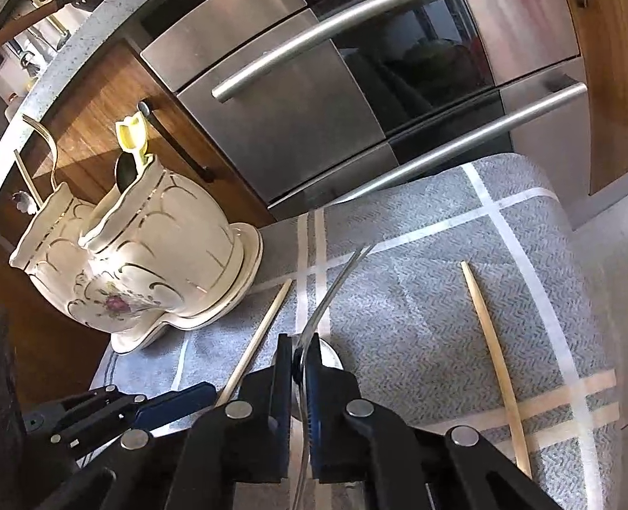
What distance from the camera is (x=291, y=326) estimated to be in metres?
0.20

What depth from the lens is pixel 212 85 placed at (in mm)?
362

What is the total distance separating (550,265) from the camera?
0.446 feet

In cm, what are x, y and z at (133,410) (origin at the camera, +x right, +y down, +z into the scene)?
(-10.9, 9.4, 16.5)

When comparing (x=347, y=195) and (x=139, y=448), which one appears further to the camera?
(x=347, y=195)

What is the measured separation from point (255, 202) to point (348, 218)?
0.905ft

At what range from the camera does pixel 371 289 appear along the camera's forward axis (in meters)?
0.19

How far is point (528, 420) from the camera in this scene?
0.10 metres

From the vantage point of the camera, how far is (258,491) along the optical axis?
140mm

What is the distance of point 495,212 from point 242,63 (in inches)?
13.04

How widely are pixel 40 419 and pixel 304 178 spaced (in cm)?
42.4

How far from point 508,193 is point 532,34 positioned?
1.238 ft

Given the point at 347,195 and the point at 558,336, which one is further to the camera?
the point at 347,195

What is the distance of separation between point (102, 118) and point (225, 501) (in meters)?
0.47

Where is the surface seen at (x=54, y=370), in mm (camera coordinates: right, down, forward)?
(-502, 223, 474)

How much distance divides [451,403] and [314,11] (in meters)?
0.40

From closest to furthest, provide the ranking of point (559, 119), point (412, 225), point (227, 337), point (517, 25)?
point (412, 225)
point (227, 337)
point (517, 25)
point (559, 119)

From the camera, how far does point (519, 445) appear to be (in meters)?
0.10

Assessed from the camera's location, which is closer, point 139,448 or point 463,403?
point 139,448

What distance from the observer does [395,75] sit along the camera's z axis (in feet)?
1.24

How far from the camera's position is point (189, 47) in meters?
0.32

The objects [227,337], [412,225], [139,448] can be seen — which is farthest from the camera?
[227,337]

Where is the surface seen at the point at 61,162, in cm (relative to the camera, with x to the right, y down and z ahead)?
(-37.9, -14.4, 38.4)
